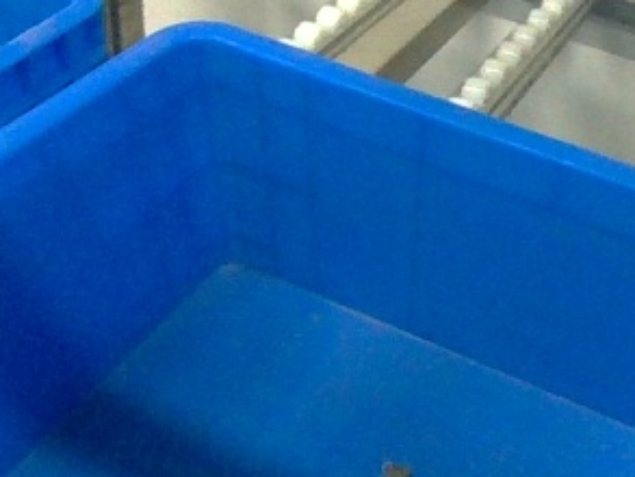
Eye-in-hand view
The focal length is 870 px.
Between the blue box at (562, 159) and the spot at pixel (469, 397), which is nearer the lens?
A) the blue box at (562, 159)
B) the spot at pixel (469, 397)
A

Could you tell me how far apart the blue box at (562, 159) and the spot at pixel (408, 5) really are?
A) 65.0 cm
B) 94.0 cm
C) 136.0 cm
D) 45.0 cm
D

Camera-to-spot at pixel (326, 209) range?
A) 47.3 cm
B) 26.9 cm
A

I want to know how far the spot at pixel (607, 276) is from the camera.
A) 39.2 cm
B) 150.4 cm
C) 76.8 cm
A

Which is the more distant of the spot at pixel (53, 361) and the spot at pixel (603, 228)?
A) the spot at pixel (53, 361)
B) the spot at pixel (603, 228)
A

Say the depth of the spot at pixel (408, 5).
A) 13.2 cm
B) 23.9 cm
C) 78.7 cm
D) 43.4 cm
C

